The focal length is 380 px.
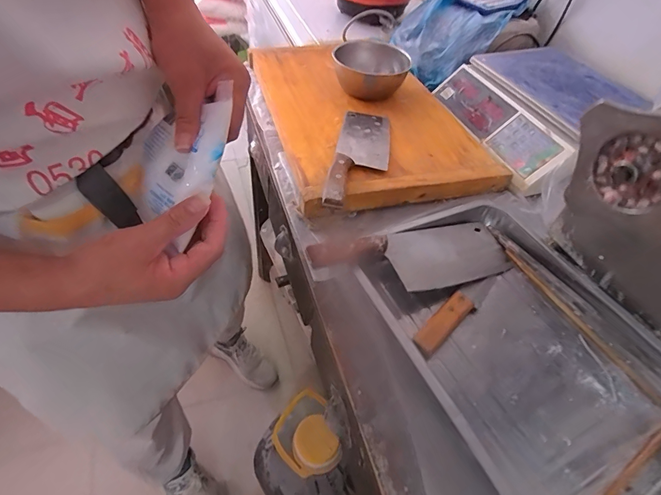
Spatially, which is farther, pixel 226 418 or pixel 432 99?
pixel 226 418

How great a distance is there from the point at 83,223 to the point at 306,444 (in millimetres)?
570

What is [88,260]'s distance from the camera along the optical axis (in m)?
0.289

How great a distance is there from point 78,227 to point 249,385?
1047 millimetres

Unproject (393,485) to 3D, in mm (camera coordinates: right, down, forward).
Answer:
(59, 225, 373)

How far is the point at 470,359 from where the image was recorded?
462mm

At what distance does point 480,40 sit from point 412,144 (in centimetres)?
34.5

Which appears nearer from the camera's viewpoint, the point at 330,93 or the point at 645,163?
the point at 645,163

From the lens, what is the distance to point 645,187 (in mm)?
307

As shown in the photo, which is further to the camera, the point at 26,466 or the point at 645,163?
the point at 26,466

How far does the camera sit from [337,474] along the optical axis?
2.449ft

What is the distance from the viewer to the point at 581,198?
35.9cm

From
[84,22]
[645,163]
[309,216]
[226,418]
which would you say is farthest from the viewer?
[226,418]

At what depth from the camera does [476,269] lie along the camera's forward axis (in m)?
0.532

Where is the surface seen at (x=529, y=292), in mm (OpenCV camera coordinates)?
(276, 61, 545)

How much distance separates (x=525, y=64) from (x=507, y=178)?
1.073 ft

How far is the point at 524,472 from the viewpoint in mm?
387

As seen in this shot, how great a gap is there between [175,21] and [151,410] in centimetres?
63.5

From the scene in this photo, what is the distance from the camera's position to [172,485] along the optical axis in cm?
98.8

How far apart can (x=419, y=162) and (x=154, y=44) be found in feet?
1.507

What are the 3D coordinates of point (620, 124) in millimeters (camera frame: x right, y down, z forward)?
(231, -99, 308)

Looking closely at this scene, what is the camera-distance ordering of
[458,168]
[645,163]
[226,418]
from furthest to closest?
1. [226,418]
2. [458,168]
3. [645,163]

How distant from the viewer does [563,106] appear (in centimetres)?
67.7
